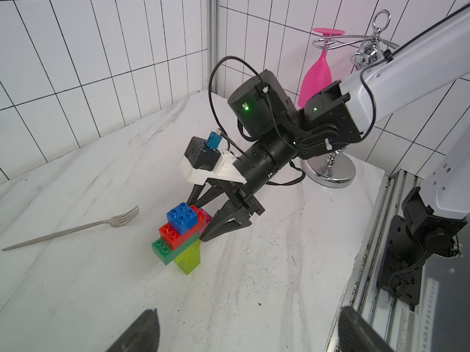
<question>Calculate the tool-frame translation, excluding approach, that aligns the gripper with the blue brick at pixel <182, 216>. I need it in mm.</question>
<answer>The in-plane displacement from the gripper axis to the blue brick at pixel <182, 216> amounts to 88 millimeters left and 102 millimeters down.</answer>
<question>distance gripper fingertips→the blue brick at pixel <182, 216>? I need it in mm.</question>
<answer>About 257 millimeters.</answer>
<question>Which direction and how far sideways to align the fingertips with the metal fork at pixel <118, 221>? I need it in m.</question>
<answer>For the metal fork at pixel <118, 221>: 0.243 meters left.</answer>
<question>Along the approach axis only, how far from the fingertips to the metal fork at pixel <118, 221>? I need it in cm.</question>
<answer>Approximately 31.1 centimeters.</answer>
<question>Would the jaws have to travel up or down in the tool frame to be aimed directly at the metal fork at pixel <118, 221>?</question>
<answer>To aim directly at the metal fork at pixel <118, 221>, the end effector must shift, in its own frame, down.</answer>
